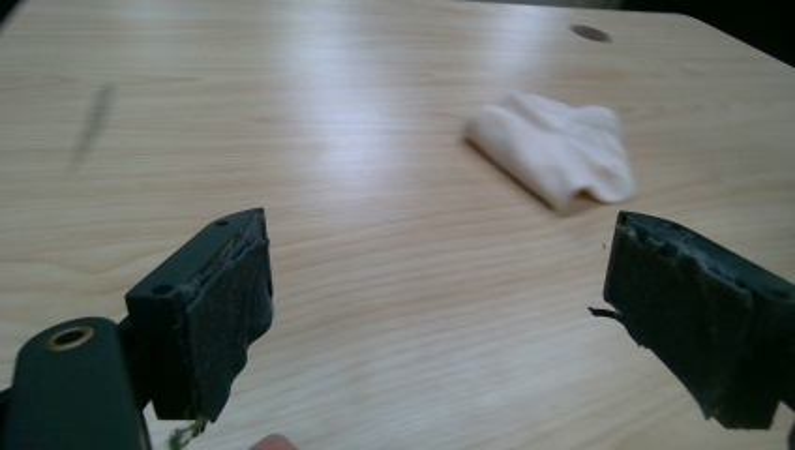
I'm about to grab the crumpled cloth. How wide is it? 11.2 cm.
